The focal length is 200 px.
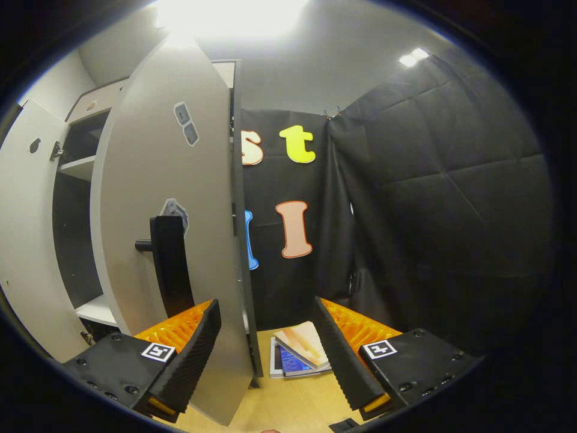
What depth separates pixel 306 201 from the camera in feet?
3.43

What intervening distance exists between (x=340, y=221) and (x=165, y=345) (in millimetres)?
1055

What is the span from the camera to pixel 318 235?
105.3 centimetres

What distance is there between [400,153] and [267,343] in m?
1.08

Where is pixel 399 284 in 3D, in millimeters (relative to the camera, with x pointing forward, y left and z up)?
(747, -536, -353)

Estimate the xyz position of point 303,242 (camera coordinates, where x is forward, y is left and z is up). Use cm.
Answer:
(102.0, -8.4, -15.8)

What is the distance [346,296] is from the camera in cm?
102.5

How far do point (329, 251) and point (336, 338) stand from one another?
1.00 metres

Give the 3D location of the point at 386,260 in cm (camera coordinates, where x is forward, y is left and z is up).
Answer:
(84.1, -48.5, -23.6)

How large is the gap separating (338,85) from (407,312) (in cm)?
153.6

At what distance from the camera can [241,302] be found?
0.34m

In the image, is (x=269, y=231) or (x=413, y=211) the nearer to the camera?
(x=413, y=211)

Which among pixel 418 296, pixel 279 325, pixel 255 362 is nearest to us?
pixel 255 362

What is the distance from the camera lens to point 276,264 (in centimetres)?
95.3

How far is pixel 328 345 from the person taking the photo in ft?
0.32

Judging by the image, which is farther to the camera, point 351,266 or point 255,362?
point 351,266

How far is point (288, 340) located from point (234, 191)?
620mm

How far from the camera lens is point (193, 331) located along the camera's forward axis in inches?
3.51

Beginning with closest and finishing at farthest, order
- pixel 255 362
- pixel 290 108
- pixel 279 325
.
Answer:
1. pixel 255 362
2. pixel 279 325
3. pixel 290 108

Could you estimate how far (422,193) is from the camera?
613 mm

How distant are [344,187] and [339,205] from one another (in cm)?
12.8

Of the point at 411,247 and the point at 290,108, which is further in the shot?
the point at 290,108

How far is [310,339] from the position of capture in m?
0.57
